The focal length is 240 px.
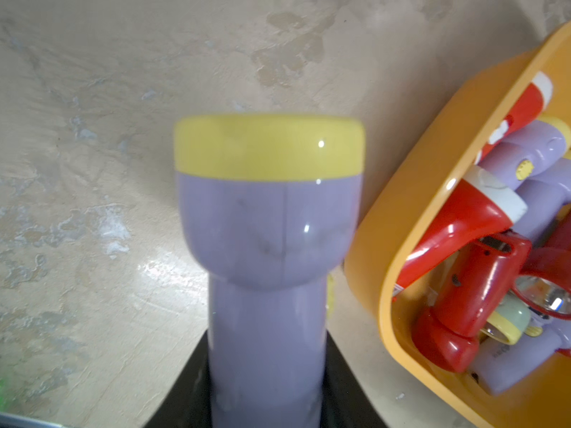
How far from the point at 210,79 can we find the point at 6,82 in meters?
0.118

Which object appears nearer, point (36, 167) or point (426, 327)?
point (36, 167)

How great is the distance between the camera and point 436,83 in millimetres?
217

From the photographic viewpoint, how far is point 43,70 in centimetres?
13.3

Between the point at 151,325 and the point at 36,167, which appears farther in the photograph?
the point at 151,325

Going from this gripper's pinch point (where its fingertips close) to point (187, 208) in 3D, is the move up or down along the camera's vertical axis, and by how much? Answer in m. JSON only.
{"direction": "up", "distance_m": 0.049}

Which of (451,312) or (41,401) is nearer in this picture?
(41,401)

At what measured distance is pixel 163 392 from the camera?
0.620 feet

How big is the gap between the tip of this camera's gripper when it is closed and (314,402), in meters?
0.027

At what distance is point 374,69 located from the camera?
0.647 feet

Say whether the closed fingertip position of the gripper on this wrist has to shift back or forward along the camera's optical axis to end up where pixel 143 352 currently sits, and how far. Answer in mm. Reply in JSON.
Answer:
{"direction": "forward", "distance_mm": 83}

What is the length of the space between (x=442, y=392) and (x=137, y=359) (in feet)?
0.723

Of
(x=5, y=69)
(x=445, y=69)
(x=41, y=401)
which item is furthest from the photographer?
(x=445, y=69)

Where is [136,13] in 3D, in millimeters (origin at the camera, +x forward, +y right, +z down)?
(143, -95, -119)

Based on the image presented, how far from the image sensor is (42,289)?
0.152m

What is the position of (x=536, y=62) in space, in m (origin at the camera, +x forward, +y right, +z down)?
(0.151, 0.150, -0.085)

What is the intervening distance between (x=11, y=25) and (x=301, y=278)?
0.691 feet

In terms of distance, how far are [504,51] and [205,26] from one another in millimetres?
270

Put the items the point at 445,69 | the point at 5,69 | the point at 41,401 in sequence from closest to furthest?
the point at 5,69, the point at 41,401, the point at 445,69

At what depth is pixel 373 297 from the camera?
15.5 centimetres

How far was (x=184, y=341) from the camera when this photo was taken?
0.187 meters

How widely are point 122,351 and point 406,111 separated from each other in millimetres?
291

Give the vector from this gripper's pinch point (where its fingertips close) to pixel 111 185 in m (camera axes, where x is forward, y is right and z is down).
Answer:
(0.058, -0.112, -0.066)

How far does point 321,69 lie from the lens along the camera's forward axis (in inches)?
7.24

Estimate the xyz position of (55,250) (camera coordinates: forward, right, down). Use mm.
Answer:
(151, -154, 23)

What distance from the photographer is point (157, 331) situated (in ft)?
0.589

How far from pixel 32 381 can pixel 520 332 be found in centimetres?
39.2
